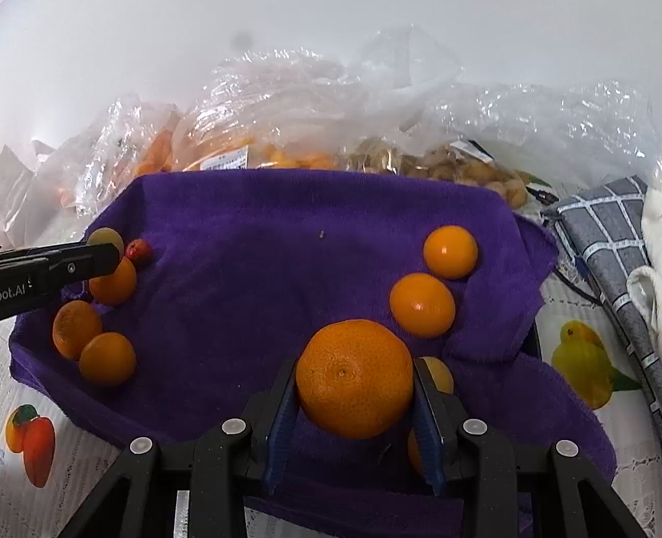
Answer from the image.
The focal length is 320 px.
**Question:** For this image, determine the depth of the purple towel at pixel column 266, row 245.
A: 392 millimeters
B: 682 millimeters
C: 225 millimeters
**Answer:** C

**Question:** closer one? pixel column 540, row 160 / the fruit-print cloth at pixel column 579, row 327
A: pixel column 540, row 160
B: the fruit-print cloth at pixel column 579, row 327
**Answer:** B

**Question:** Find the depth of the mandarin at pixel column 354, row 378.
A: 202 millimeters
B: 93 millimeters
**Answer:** B

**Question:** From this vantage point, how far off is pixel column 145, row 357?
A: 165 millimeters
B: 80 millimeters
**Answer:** A

